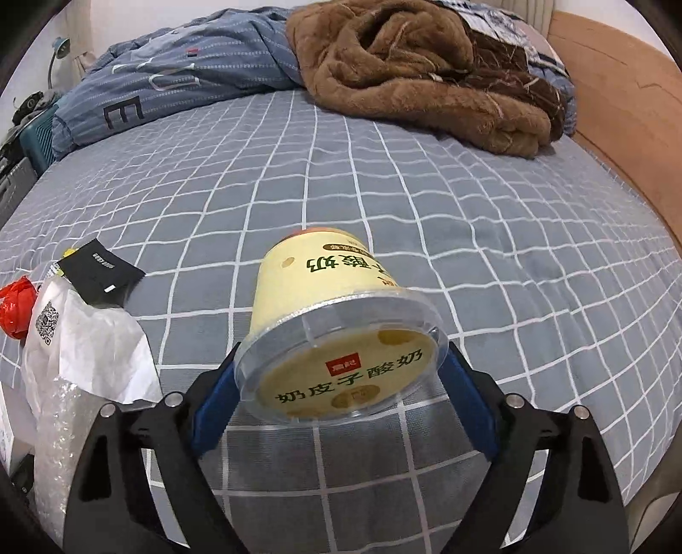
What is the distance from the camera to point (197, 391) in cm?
7.2

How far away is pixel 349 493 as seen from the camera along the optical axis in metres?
0.095

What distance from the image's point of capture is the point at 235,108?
0.461m

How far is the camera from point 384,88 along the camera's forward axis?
0.364 metres

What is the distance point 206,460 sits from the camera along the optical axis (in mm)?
98

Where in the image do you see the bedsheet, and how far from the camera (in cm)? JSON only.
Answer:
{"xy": [512, 239], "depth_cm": 21.4}

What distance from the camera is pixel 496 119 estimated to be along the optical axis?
0.981 ft

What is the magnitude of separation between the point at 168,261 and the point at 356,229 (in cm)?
15.7

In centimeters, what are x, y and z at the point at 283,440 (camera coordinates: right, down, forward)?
(-3.2, 8.2, 11.2)

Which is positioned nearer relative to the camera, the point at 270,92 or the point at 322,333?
the point at 322,333

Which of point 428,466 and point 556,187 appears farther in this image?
point 556,187

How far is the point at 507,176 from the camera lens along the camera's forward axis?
289mm

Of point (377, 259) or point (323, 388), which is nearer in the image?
point (323, 388)

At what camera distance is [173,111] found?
19.13 inches

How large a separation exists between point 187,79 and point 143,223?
0.537m

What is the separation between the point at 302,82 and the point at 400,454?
2.349 ft

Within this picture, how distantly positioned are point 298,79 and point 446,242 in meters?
0.589

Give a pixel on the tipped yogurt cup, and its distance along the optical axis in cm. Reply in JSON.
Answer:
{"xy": [341, 337], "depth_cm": 7.6}

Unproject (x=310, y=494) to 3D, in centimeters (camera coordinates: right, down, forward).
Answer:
(-1.8, 10.3, 9.3)
